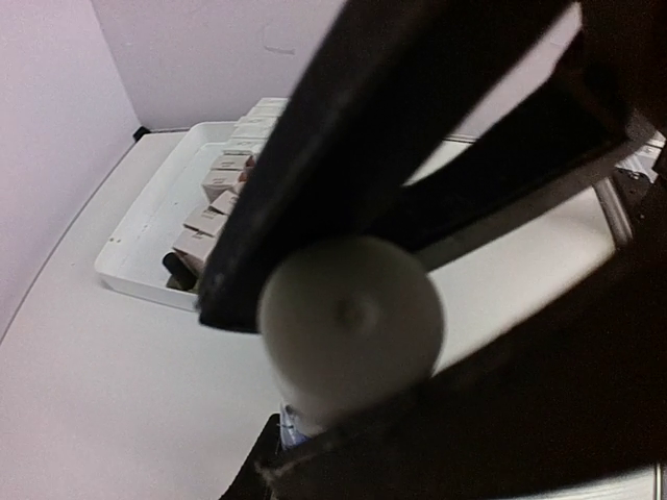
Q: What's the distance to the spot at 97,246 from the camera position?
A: Around 39.3 cm.
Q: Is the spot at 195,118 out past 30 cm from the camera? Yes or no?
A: Yes.
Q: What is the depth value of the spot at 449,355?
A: Around 26.9 cm.
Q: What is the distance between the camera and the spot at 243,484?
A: Around 6.1 cm.
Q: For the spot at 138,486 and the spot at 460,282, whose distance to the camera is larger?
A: The spot at 460,282.
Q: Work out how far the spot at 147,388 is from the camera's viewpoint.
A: Around 27.3 cm.
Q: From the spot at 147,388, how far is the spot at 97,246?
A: Around 21.9 cm.
